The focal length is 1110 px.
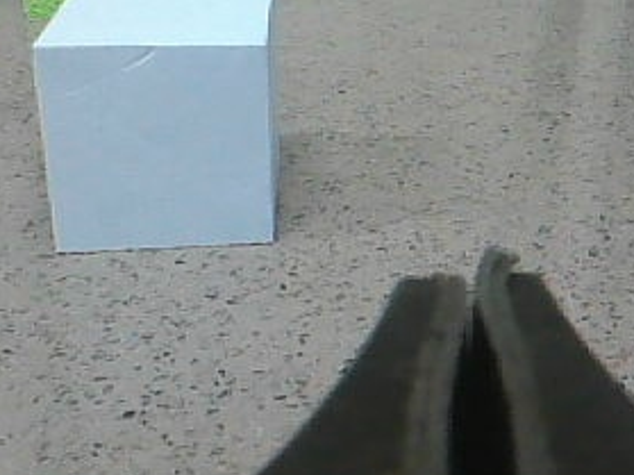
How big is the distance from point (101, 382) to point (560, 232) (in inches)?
5.29

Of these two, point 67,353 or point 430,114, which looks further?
point 430,114

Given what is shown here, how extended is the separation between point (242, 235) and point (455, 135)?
0.10m

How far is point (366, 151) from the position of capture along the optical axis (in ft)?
1.25

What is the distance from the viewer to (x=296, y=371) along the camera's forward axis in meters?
0.27

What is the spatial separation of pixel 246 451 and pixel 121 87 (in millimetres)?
107

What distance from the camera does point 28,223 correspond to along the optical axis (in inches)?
13.51

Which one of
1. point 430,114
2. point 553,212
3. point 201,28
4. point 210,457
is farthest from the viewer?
point 430,114

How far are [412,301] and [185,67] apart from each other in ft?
0.64

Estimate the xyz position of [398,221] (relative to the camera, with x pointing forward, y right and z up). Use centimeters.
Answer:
(33.6, 2.4, 0.5)

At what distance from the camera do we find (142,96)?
304 millimetres

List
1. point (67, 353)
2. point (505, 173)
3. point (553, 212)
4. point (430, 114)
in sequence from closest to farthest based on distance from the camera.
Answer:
point (67, 353) < point (553, 212) < point (505, 173) < point (430, 114)

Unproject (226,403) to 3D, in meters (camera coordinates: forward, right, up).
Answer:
(0.264, -0.020, -0.037)

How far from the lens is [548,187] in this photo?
351 millimetres

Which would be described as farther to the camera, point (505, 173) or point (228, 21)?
point (505, 173)

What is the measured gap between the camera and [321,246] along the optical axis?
1.063 feet

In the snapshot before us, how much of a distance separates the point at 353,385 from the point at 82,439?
0.17 m

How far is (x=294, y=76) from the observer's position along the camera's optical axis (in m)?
0.45

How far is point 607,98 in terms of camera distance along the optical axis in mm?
414

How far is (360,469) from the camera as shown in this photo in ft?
0.27

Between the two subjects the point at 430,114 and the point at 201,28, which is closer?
the point at 201,28

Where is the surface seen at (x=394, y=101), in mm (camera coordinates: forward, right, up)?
(418, 29, 51)
